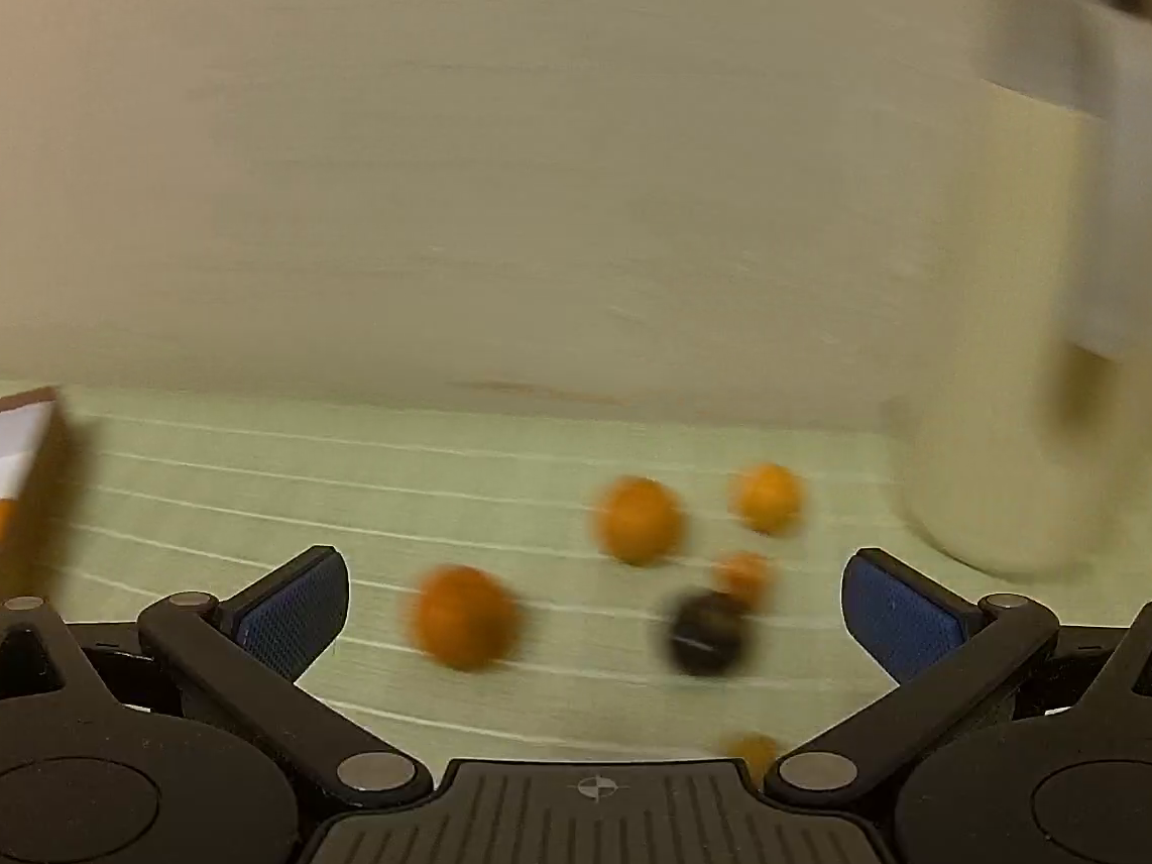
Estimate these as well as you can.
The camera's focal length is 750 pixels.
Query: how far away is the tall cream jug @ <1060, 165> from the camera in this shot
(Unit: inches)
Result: ~8.8 inches
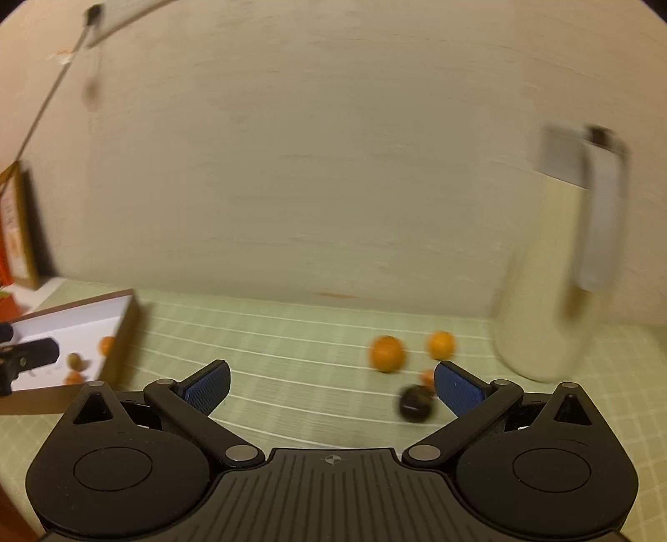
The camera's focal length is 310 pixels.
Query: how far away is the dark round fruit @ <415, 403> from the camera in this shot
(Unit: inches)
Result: ~10.2 inches
